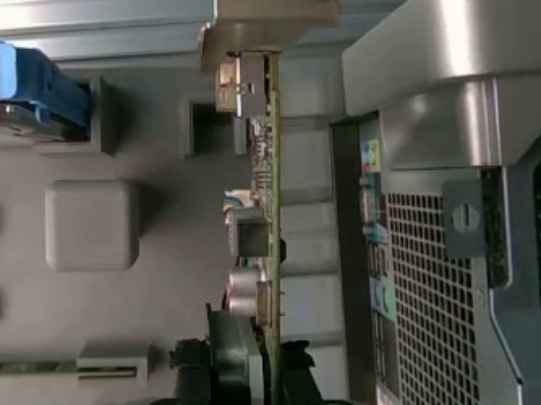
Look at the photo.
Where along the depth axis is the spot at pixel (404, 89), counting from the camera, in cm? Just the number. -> 22.1
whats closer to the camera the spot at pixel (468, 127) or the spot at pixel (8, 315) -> spot at pixel (468, 127)
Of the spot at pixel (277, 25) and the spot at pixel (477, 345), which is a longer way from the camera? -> spot at pixel (477, 345)
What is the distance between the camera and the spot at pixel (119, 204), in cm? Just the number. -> 20.0
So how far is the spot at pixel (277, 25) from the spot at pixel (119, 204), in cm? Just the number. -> 9.2
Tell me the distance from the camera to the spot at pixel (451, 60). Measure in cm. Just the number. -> 19.2
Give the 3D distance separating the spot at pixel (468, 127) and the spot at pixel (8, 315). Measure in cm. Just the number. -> 25.5
